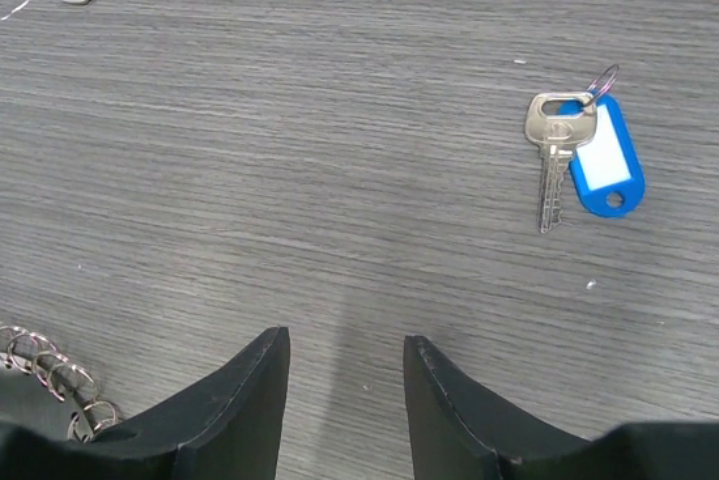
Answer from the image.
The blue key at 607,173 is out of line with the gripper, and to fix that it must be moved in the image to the left.
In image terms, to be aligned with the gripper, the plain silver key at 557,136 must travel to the left.
